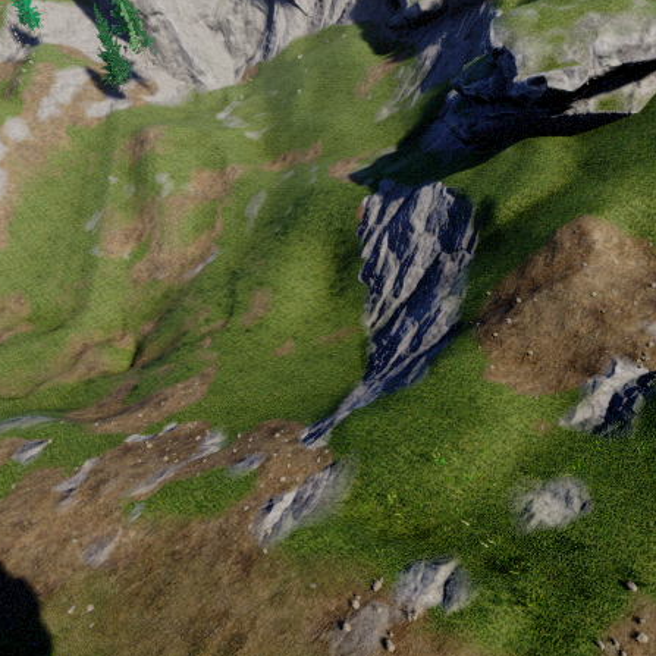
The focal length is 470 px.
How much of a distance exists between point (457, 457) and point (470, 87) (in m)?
26.7

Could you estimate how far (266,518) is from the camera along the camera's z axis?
63.8 feet

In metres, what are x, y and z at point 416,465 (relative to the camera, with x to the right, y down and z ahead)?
(3.66, 5.73, 19.59)

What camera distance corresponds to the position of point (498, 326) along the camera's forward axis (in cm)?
2410

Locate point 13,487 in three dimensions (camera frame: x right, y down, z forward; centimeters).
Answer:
(-1619, 823, 2430)

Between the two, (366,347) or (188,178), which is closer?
(366,347)

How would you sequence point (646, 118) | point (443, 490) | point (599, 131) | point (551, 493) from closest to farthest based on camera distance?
1. point (551, 493)
2. point (443, 490)
3. point (646, 118)
4. point (599, 131)

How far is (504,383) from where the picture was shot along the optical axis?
69.8 ft

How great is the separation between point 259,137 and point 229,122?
5.44 metres

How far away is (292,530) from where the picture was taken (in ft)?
61.0

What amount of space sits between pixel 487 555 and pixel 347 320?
21.7 m

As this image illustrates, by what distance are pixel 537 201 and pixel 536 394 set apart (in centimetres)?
1360

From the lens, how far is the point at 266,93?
6548 cm

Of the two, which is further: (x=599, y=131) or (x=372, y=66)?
(x=372, y=66)

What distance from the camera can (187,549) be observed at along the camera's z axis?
1931cm

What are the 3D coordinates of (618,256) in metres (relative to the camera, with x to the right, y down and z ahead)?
(14.62, -3.63, 23.57)

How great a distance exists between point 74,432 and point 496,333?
25083mm

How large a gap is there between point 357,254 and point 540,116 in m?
16.2

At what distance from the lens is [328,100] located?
57.6m

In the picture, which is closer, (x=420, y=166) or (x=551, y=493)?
(x=551, y=493)

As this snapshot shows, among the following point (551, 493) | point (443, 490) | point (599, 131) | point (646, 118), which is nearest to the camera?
point (551, 493)

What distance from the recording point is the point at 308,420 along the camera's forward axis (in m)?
26.0

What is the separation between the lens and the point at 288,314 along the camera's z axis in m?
37.6
